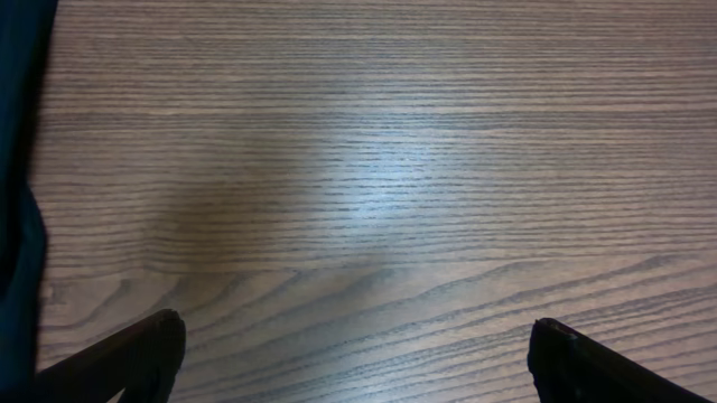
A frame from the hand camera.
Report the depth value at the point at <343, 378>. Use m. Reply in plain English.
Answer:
The point at <343, 378> is at a depth of 0.214 m.
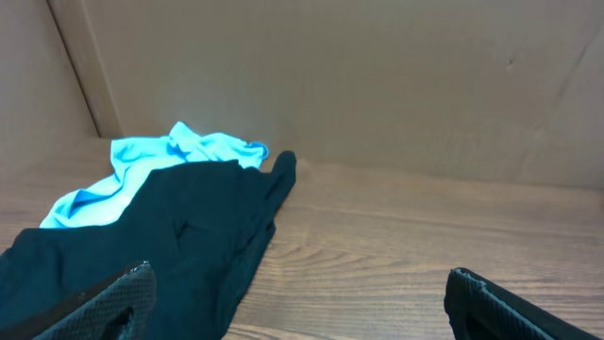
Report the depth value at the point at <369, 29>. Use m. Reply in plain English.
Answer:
The point at <369, 29> is at a depth of 0.486 m.
